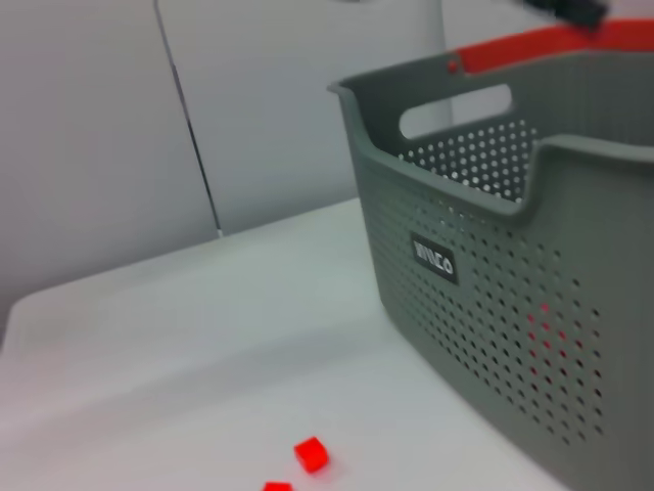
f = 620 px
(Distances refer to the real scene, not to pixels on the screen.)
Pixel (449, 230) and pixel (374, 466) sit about 15.1 cm from each other.
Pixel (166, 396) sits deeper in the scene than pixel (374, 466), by 11.1 cm.
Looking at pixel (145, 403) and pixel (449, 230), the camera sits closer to pixel (449, 230).
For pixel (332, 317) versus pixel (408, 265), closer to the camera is pixel (408, 265).
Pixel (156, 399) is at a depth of 48.9 cm.
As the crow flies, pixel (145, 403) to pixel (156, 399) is 0.9 cm.
